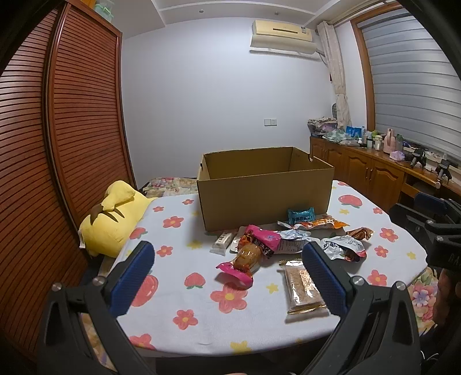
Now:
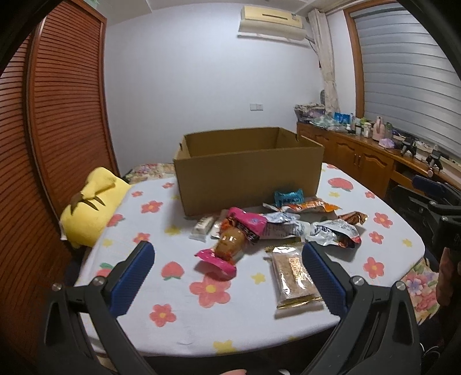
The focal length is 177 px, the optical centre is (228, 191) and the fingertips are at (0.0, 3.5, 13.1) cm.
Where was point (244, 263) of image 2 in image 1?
[259, 274]
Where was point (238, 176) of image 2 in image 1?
[255, 196]
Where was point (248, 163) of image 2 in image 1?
[264, 185]
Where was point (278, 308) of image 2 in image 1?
[288, 314]
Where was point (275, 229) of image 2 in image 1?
[288, 244]
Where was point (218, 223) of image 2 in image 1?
[237, 239]
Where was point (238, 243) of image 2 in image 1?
[255, 257]
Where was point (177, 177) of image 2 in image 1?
[200, 197]
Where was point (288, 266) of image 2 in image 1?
[299, 277]
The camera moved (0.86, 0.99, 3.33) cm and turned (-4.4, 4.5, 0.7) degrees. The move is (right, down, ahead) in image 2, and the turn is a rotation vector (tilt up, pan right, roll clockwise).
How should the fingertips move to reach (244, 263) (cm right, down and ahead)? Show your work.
Match in image 1: (259, 274)
Lens distortion: small
Without the rotation = (259, 274) rotated by (4.4, -4.5, -0.7) degrees = (245, 257)
Disparity in y = 257 − 263 = -6 px, too small to triangulate
Estimated depth ≈ 24.7 cm
Right of the camera ≈ 2.3 cm
Down from the camera ≈ 10.6 cm
From the fingertips = (right, down, depth) − fingertips = (2.3, 10.6, 24.7) − (0.0, 3.5, 13.1) = (2.3, 7.1, 11.6) cm
Between the fingers? no
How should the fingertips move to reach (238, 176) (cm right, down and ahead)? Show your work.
Match in image 1: (255, 196)
Lens distortion: small
Without the rotation = (255, 196) rotated by (4.4, -4.5, -0.7) degrees = (241, 182)
Disparity in y = 182 − 176 = 6 px, too small to triangulate
Estimated depth ≈ 32.9 cm
Right of the camera = (x − centre x) × depth / focal length = (238 − 228) × 32.9 / 177 = 1.9 cm
Down from the camera = (y − centre y) × depth / focal length = (176 − 191) × 32.9 / 177 = -2.8 cm
From the fingertips = (right, down, depth) − fingertips = (1.9, -2.8, 32.9) − (0.0, 3.5, 13.1) = (1.9, -6.3, 19.8) cm
Between the fingers? no
